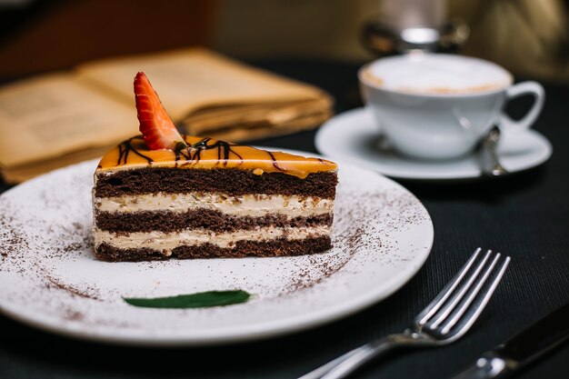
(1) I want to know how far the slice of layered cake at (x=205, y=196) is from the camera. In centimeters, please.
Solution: Estimated at 52.9 centimeters.
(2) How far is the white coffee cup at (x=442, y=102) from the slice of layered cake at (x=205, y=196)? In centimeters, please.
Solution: My estimate is 15.5 centimeters.
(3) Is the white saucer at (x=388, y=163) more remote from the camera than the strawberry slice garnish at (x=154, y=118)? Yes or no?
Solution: Yes.
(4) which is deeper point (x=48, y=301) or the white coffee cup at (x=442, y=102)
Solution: The white coffee cup at (x=442, y=102) is more distant.
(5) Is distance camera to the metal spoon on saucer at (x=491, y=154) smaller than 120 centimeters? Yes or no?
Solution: Yes.
